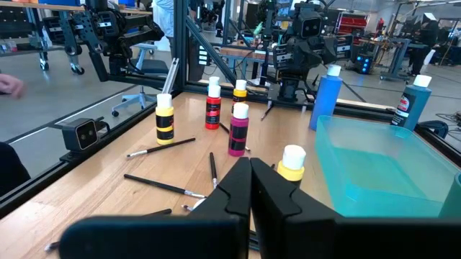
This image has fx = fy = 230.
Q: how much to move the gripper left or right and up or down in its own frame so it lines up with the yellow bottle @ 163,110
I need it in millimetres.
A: left by 134 mm and down by 67 mm
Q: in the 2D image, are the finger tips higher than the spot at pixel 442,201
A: yes
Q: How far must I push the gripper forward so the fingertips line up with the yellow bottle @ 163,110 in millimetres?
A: approximately 324 mm
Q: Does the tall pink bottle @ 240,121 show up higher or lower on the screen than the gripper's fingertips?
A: higher
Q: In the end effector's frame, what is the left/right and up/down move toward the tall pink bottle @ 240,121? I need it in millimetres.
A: right by 9 mm and down by 82 mm
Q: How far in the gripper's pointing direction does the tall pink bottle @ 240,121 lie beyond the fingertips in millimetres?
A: approximately 307 mm
